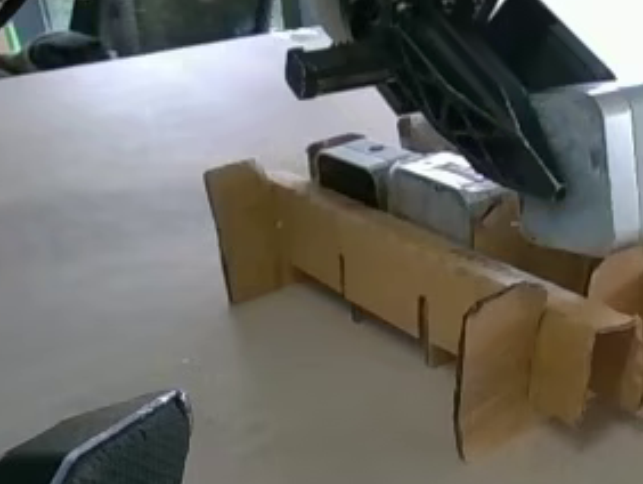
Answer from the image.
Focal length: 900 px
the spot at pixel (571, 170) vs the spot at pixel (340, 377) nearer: the spot at pixel (571, 170)
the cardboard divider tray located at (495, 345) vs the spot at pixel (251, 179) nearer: the cardboard divider tray located at (495, 345)
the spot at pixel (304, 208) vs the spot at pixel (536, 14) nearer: the spot at pixel (536, 14)
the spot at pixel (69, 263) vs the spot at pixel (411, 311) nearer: the spot at pixel (411, 311)
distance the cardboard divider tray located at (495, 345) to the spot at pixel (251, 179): 0.13 metres
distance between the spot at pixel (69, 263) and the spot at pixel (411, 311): 0.18 metres
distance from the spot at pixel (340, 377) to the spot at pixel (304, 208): 0.06 metres
